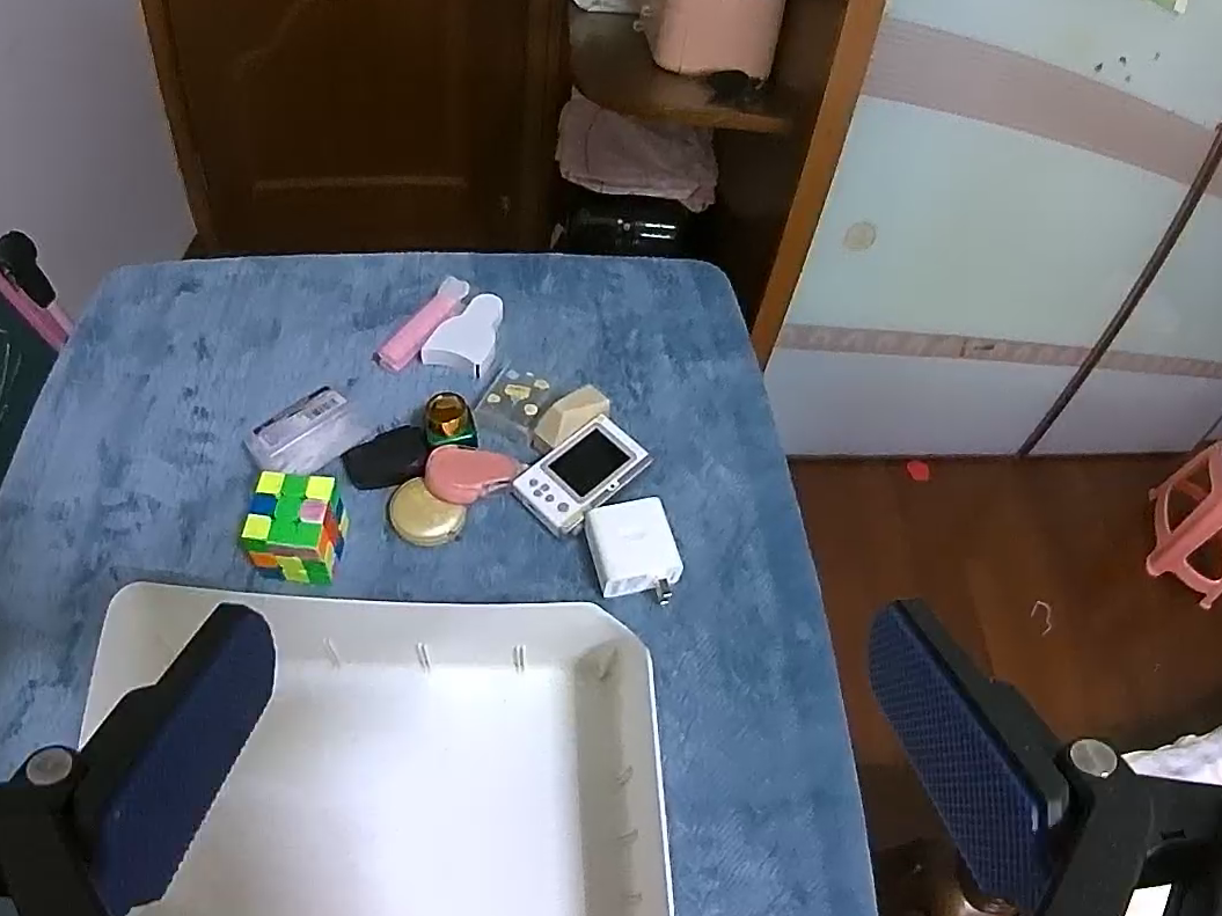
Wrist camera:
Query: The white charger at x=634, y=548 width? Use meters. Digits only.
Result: 0.055
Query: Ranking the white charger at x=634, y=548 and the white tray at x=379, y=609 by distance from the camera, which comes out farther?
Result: white charger
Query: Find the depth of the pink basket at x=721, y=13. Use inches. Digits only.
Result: 32.7
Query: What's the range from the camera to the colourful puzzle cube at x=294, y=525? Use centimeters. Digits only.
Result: 41.6
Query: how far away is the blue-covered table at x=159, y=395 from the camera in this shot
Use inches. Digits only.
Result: 21.0
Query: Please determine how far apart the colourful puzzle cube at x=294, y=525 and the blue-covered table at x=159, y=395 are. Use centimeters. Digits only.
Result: 22.8
